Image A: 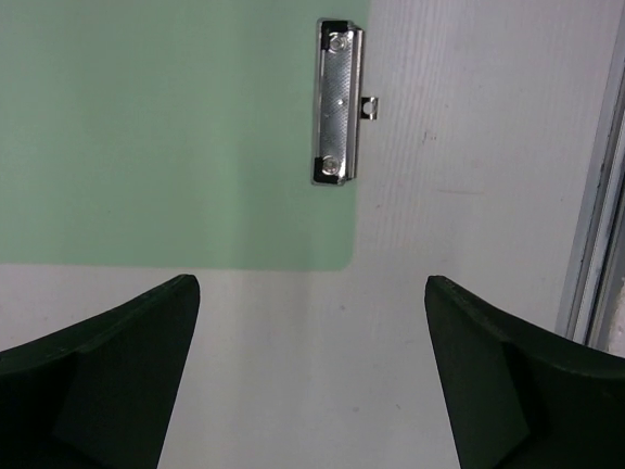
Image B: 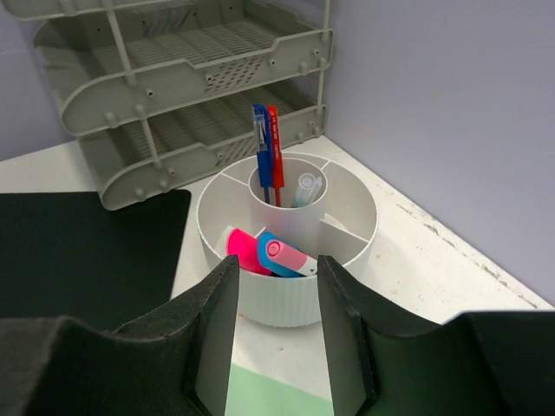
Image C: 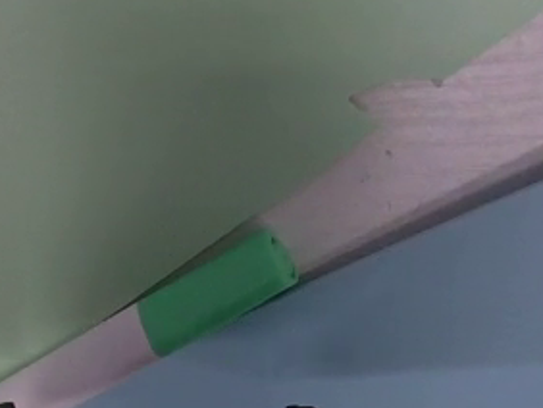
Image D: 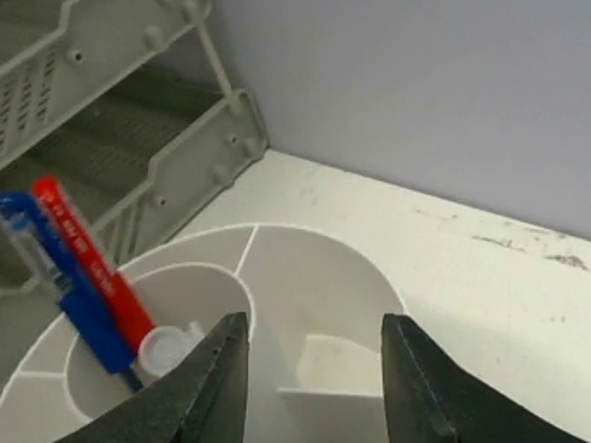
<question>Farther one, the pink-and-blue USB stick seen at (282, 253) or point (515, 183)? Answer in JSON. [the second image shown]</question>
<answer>{"answer": "point (515, 183)"}</answer>
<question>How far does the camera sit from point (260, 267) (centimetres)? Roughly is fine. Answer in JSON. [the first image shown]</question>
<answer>{"answer_cm": 29}</answer>
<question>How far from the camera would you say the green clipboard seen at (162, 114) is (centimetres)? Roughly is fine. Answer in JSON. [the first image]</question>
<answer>{"answer_cm": 26}</answer>
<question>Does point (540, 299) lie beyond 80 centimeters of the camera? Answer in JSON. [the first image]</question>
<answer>{"answer": false}</answer>
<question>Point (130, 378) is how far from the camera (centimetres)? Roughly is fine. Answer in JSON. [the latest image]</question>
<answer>{"answer_cm": 22}</answer>
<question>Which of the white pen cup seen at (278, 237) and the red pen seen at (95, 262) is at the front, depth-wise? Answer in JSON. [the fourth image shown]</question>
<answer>{"answer": "red pen"}</answer>
